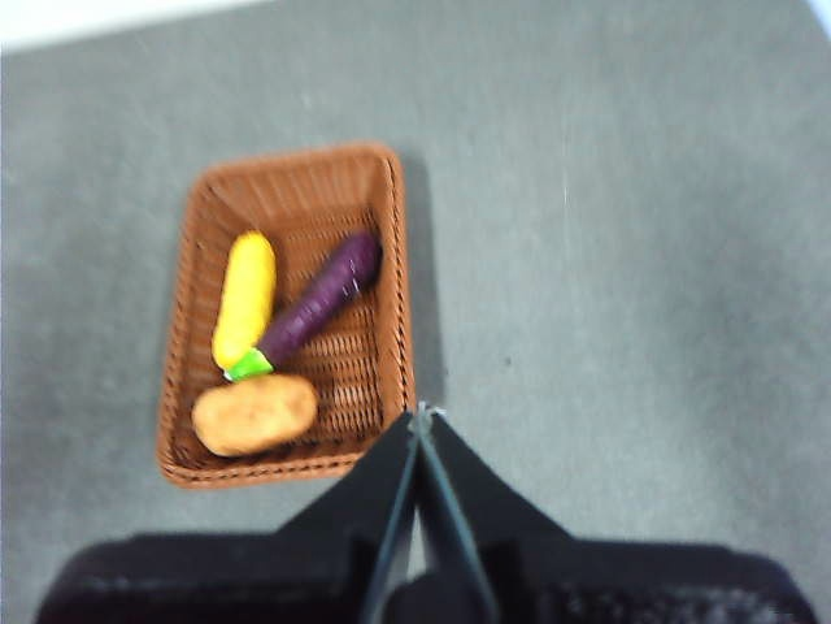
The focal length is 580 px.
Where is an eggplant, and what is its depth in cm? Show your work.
Pixel: (351, 269)
Opposite edges: (257, 375), (376, 240)
Size in the image = √((376 - 257)² + (375 - 240)²) = 180 px
True size ≈ 15.1 cm
Depth = focal length × true size / size in the image = 580 × 15.1 / 180 = 48.7 cm
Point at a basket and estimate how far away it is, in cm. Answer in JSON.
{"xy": [307, 200], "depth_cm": 55.4}
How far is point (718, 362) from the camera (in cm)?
47.2
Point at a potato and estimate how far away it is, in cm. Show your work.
Pixel: (247, 416)
Opposite edges: (195, 430), (315, 399)
Size in the image = √((315 - 195)² + (430 - 399)²) = 124 px
True size ≈ 8.9 cm
Depth = focal length × true size / size in the image = 580 × 8.9 / 124 = 41.6 cm
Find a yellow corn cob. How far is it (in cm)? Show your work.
Pixel: (249, 285)
Opposite edges: (222, 296), (271, 306)
Size in the image = √((271 - 222)² + (306 - 296)²) = 50 px
True size ≈ 4.1 cm
Depth = focal length × true size / size in the image = 580 × 4.1 / 50 = 47.6 cm
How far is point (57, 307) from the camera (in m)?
0.565
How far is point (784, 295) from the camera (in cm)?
48.8
